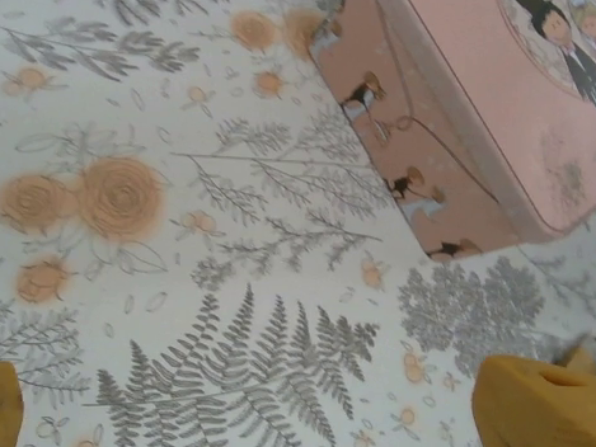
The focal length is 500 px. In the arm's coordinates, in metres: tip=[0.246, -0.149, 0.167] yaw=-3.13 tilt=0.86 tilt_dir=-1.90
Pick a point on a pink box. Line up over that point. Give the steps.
Pink box: at (508, 83)
Where the gripper would land: (126, 384)
Gap right in the image ≈ 0.179 m
Gap up in the image ≈ 0.146 m
Image right, in the arm's axes = (cos(yaw), sin(yaw)) = (cos(-3.13), sin(-3.13)) = (-1.000, -0.012)
Image up, in the arm's axes = (-sin(yaw), cos(yaw)) = (0.012, -1.000)
Move = gap right · image right + gap up · image up = 0.179 · (-1.000, -0.012) + 0.146 · (0.012, -1.000) = (-0.177, -0.148) m
Goal = tip + move = (0.246, -0.149) + (-0.177, -0.148) = (0.069, -0.297) m
Length of the move = √((-0.177)² + (-0.148)²) = 0.231 m
Lined up already (within 0.02 m)? 0.231 ≥ 0.02, so no
